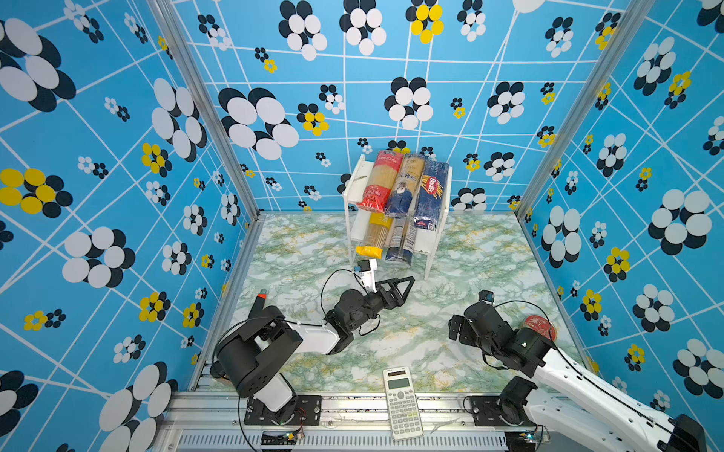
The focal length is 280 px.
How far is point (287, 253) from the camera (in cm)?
109.5
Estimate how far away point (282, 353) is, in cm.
45.7
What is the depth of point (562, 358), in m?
0.518
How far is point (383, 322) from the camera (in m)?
0.920
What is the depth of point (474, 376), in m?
0.808
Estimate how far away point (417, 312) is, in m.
0.935
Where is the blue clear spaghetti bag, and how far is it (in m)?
(401, 202), 0.738 m
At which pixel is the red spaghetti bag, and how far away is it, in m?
(375, 197), 0.742 m
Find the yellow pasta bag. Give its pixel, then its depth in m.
(380, 223), 0.930 m
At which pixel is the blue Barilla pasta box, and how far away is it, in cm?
(434, 182), 78.4 cm
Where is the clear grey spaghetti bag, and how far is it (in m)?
(402, 240), 0.881 m
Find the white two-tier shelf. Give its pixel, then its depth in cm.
(426, 242), 89.8 cm
